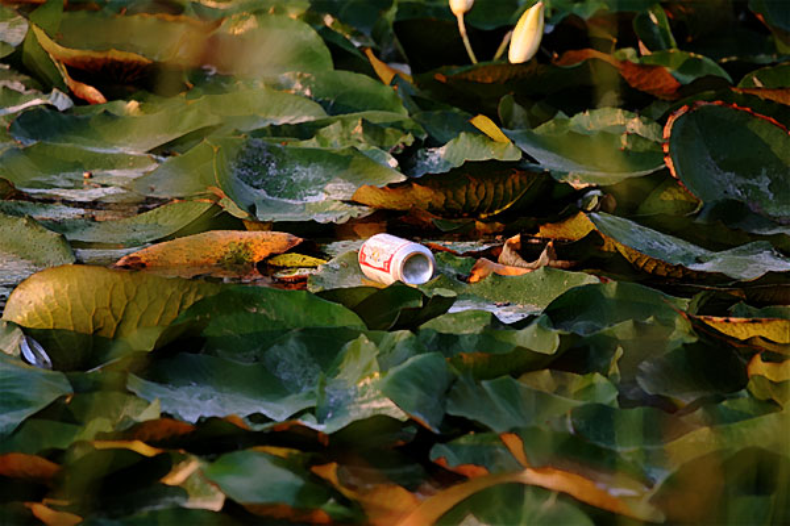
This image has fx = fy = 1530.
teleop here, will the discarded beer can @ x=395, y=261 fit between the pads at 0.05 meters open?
no
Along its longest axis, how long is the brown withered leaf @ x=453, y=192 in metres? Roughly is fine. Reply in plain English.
Estimated 0.3 meters.
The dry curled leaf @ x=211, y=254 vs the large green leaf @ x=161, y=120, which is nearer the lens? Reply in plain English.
That's the dry curled leaf.
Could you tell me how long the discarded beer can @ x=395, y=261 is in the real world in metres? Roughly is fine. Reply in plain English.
About 0.1 meters.
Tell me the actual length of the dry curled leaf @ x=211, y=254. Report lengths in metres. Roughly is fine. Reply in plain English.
Approximately 0.3 meters.
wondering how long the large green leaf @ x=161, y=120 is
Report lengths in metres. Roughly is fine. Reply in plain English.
Estimated 0.6 meters.
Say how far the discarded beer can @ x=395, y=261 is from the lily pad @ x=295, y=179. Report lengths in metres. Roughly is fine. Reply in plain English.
I'd say 0.4 meters.
